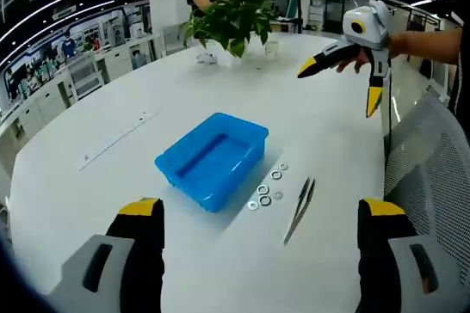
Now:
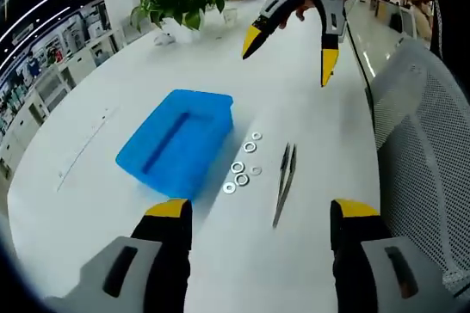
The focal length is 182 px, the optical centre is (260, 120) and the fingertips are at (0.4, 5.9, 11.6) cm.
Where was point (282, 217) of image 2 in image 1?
[293, 237]
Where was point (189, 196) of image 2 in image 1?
[215, 206]
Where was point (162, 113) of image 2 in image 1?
[203, 130]
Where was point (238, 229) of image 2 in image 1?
[254, 241]
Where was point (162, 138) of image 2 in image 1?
[198, 152]
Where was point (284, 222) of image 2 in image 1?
[294, 242]
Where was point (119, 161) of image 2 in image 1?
[157, 162]
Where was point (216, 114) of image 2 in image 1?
[251, 142]
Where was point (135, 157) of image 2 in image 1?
[173, 162]
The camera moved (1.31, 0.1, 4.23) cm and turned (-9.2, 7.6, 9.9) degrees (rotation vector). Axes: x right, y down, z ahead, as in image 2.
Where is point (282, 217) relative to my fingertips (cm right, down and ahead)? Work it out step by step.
Match in image 1: (293, 237)
Lens distortion: too large to triangulate
Depth ~ 18.8 cm
Right of the camera ~ 2.5 cm
Down from the camera ~ 11.1 cm
Offset = (right, down, depth) - fingertips = (2.5, 11.1, 18.8) - (0.4, 5.9, 11.6) = (2.1, 5.2, 7.2) cm
Between the fingers? no
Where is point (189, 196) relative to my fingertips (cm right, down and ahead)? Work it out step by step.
Match in image 1: (215, 206)
Lens distortion: too large to triangulate
Depth ~ 19.8 cm
Right of the camera ~ -8.6 cm
Down from the camera ~ 9.3 cm
Offset = (right, down, depth) - fingertips = (-8.6, 9.3, 19.8) - (0.4, 5.9, 11.6) = (-9.0, 3.4, 8.2) cm
Between the fingers? no
